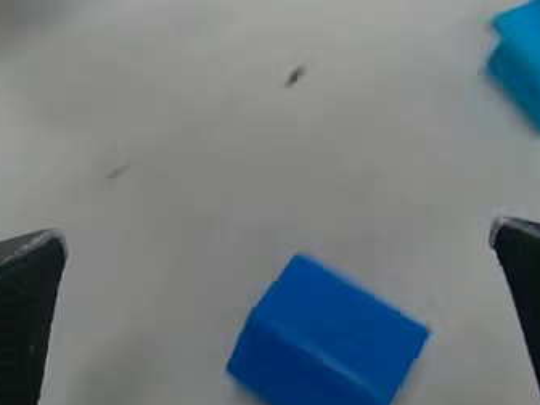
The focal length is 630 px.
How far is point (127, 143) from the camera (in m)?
0.174
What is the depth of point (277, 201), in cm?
16.2
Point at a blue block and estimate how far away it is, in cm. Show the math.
Location: (325, 349)
Edges: (251, 311), (393, 397)
Apparent span = sqrt((393 - 251)**2 + (397 - 311)**2) = 166 px
Physical span ~ 2.9 cm
Distance = focal length * physical span / apparent span = 630 * 2.9 / 166 = 11.0 cm
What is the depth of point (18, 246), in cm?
8.8
